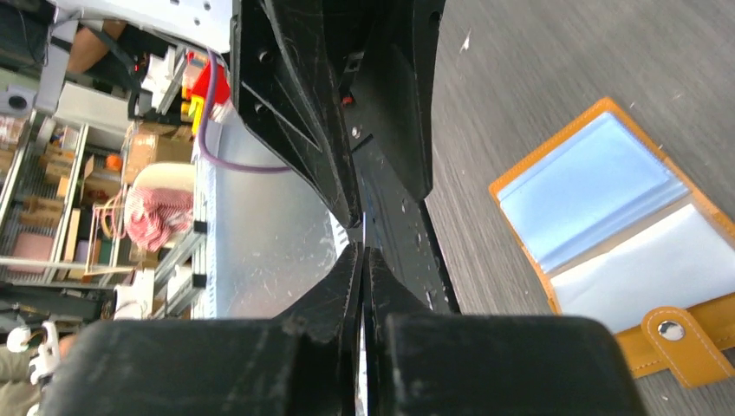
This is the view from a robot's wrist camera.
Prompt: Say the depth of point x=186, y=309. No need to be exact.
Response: Approximately 0.76 meters.

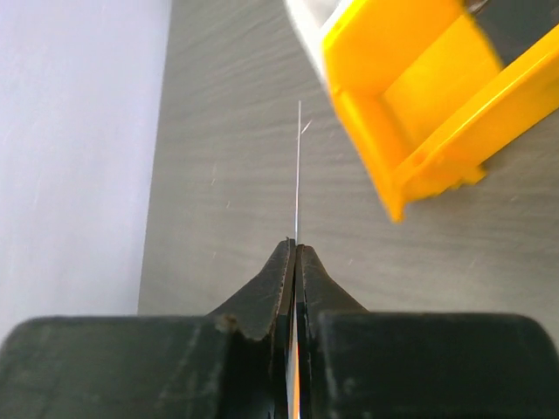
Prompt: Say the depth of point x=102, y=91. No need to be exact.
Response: Approximately 0.73 meters.

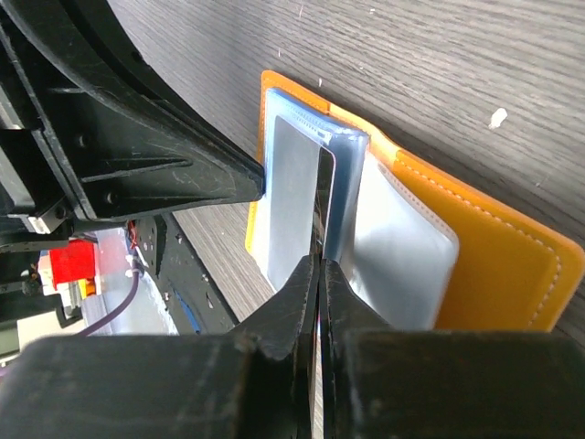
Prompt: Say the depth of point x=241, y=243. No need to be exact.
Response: Approximately 0.25 meters.

